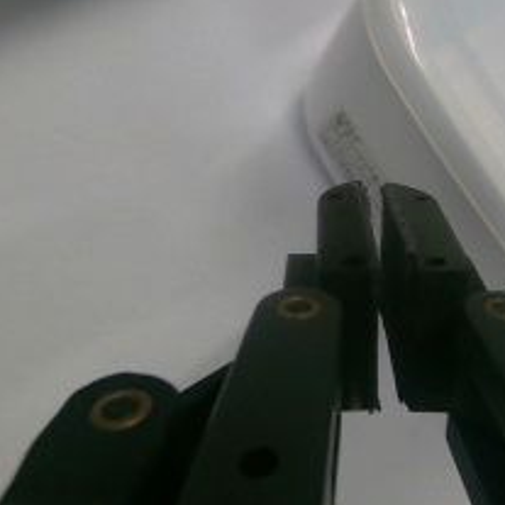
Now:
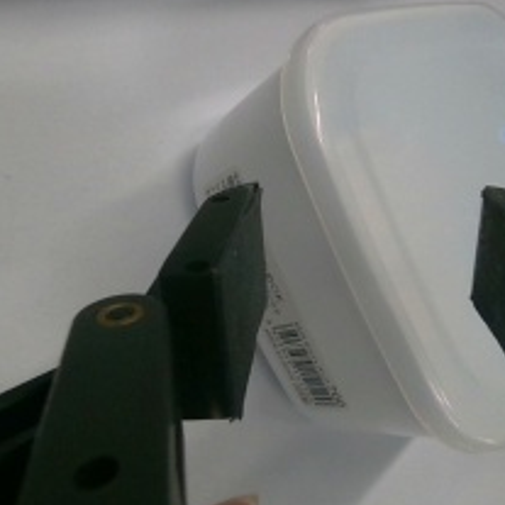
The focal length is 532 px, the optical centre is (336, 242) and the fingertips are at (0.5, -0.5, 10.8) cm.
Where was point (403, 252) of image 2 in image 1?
out of view
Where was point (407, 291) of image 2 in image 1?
out of view
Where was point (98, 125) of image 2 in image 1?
[208, 93]
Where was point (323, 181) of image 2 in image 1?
[428, 102]
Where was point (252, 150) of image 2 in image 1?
[351, 83]
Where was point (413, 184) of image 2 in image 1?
out of view
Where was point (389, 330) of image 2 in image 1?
out of view
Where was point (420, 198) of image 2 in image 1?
out of view
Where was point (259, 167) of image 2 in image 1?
[362, 100]
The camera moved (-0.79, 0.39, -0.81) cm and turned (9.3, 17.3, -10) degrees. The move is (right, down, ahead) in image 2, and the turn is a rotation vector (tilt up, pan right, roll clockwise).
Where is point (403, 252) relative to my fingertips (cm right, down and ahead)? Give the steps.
Match in image 1: out of view, so can't triangulate
Estimated depth ~ 11.8 cm
Right of the camera = (x - centre x) * depth / focal length = (403 - 336) * 11.8 / 532 = 1.5 cm
Down from the camera = (y - centre y) * depth / focal length = (252 - 242) * 11.8 / 532 = 0.2 cm
From the fingertips = (right, down, depth) - fingertips = (1.5, 0.2, 11.8) - (0.5, -0.5, 10.8) = (1.0, 0.7, 1.0) cm
Between the fingers? maybe
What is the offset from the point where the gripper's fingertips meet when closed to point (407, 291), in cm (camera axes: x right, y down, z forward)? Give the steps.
Match in image 1: out of view, so can't triangulate
Estimated depth ~ 11.6 cm
Right of the camera = (x - centre x) * depth / focal length = (407 - 336) * 11.6 / 532 = 1.5 cm
Down from the camera = (y - centre y) * depth / focal length = (291 - 242) * 11.6 / 532 = 1.1 cm
From the fingertips = (right, down, depth) - fingertips = (1.5, 1.1, 11.6) - (0.5, -0.5, 10.8) = (1.0, 1.6, 0.8) cm
Between the fingers? maybe
